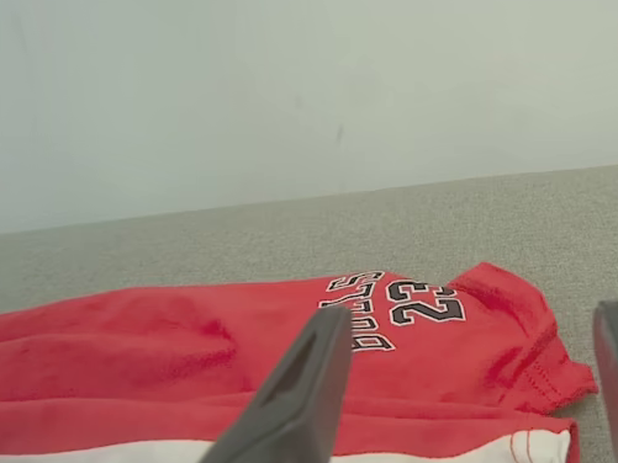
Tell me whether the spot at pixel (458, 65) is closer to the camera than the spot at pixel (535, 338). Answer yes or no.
no
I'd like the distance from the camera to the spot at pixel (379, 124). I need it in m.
0.623 m
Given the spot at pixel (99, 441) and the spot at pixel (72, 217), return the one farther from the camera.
the spot at pixel (72, 217)
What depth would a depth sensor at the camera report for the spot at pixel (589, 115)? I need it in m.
0.562 m
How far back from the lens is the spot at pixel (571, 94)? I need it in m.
0.560 m
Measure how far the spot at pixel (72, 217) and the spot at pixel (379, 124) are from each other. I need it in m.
0.351 m
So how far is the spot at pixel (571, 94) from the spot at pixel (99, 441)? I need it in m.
0.509 m
